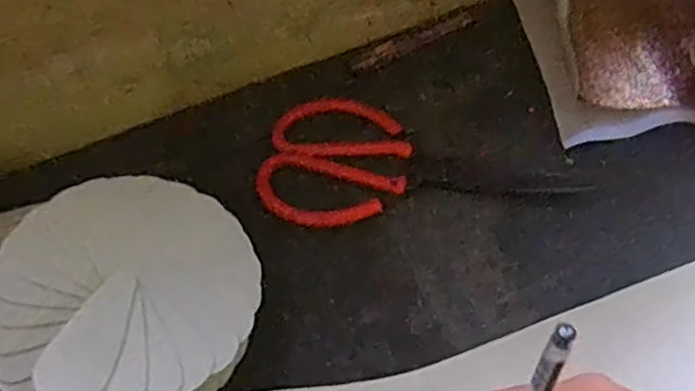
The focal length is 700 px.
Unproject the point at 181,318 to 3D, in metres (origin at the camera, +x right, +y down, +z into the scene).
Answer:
(-0.082, 0.061, 0.363)

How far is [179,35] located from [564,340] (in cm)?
32.2

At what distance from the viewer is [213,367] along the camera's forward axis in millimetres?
354

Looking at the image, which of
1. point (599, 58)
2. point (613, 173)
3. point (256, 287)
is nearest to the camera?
point (256, 287)

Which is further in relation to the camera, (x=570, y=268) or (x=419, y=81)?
(x=419, y=81)

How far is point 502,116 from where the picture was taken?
466 mm

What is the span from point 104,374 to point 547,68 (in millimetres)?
341

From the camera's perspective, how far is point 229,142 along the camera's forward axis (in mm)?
477

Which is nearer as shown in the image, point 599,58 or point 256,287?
point 256,287

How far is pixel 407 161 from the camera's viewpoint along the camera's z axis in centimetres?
45.3

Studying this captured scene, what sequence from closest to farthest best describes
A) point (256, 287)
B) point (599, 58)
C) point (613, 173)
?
point (256, 287)
point (613, 173)
point (599, 58)

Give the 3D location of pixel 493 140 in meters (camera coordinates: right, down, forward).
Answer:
(0.098, -0.037, 0.456)

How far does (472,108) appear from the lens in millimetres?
473

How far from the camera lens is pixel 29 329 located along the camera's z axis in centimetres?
36.7

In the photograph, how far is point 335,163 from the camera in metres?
0.45

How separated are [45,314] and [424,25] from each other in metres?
0.32

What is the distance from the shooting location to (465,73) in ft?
1.62

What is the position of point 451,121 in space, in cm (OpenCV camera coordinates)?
(7.2, -5.1, 46.9)

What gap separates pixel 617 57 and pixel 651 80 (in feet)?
0.10

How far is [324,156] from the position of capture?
459 mm

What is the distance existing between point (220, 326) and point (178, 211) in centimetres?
7.3

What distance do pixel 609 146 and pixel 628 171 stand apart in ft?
0.07
